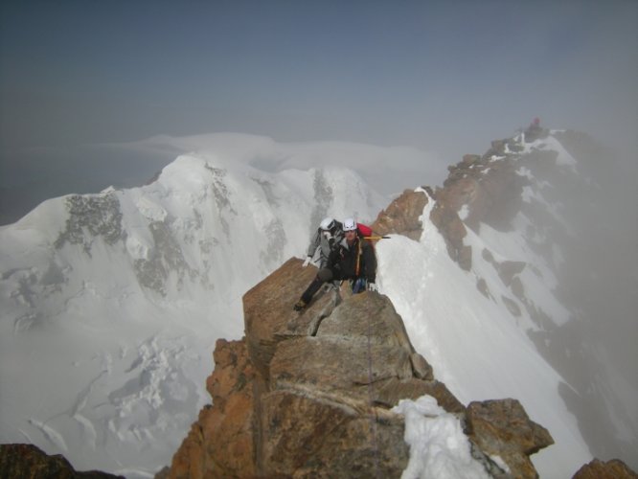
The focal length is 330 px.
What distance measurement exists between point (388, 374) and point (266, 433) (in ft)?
10.1

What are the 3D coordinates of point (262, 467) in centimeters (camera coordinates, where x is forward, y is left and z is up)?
(721, 124, -502)

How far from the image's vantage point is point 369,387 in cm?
746

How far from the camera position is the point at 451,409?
7574 mm

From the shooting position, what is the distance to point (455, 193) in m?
56.5

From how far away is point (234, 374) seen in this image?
42.2 feet

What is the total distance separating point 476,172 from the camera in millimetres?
62812

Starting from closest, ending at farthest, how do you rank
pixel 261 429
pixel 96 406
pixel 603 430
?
pixel 261 429 < pixel 603 430 < pixel 96 406

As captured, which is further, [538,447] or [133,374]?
[133,374]

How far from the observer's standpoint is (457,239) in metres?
43.8

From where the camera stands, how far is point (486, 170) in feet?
211

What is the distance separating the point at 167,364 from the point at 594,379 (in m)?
69.4

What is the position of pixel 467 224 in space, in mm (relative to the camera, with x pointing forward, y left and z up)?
(54281, -24756, 2468)

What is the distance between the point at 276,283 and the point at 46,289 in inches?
2685

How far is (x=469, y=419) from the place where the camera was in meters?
6.79

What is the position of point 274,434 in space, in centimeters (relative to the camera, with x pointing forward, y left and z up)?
(718, 98, -429)

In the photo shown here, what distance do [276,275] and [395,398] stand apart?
674cm

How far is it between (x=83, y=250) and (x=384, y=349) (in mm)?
80089

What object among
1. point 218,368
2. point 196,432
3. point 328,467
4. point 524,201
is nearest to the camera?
point 328,467

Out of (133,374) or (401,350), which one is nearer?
(401,350)

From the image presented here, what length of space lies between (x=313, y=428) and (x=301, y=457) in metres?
0.58

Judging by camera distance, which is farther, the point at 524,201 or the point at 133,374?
the point at 524,201

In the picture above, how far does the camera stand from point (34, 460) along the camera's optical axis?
7.97 m
